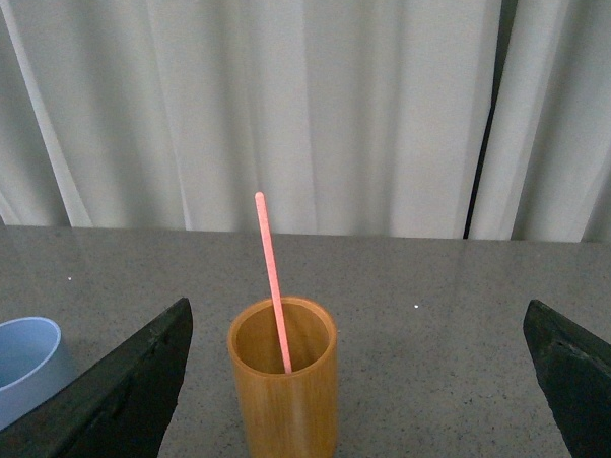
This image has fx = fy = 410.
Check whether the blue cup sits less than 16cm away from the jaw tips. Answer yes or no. no
